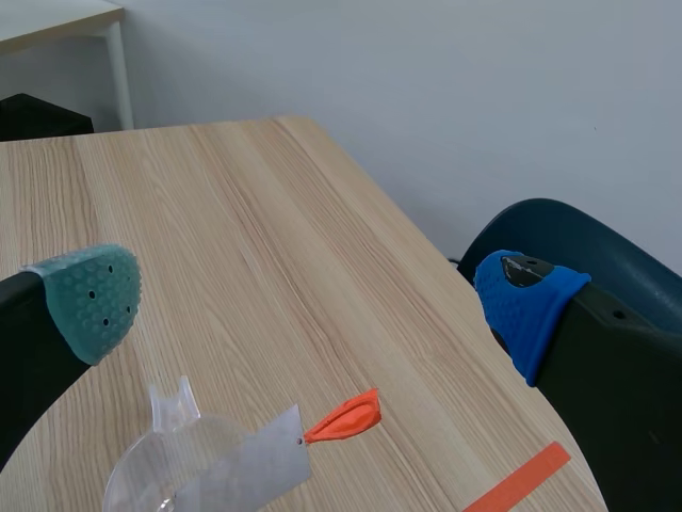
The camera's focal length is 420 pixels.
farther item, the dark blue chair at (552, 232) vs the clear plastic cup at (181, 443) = the dark blue chair
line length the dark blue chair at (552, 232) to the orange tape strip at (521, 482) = 327mm
